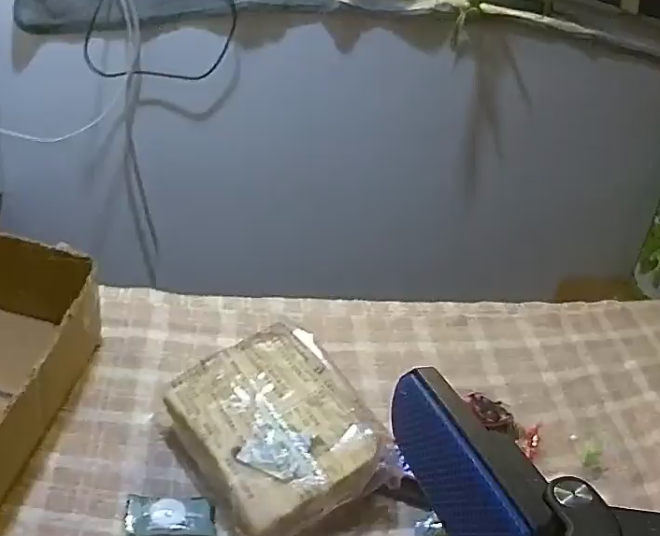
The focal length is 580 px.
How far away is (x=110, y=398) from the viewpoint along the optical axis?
32.5cm

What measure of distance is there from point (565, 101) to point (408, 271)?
371mm

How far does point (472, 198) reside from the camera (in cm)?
88.5

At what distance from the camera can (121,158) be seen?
0.752 meters

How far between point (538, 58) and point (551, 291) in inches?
16.85

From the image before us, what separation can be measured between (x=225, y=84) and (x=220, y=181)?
0.463ft

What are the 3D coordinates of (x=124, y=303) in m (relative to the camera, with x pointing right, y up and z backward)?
(-0.148, -0.027, -0.400)

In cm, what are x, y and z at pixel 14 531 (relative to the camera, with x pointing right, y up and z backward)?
(-14.4, -13.8, -23.3)

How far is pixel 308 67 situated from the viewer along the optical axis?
73.3 centimetres

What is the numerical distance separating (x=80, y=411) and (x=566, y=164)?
32.61 inches

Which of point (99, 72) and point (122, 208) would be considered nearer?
point (99, 72)

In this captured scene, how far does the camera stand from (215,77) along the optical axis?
2.352ft

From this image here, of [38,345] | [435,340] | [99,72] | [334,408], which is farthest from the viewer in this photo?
[99,72]

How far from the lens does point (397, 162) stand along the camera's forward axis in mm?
830

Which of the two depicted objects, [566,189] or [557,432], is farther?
[566,189]

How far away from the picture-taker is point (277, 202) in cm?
82.7

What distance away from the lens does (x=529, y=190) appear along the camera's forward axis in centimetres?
89.8

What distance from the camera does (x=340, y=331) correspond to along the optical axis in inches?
16.62

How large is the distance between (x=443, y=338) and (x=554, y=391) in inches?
3.84

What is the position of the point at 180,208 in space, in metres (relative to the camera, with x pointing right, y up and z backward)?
(-0.214, 0.085, -0.806)

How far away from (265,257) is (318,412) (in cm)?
60.0

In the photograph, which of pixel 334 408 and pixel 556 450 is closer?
pixel 334 408

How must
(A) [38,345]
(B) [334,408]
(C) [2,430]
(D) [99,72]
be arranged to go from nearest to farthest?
(C) [2,430]
(B) [334,408]
(A) [38,345]
(D) [99,72]
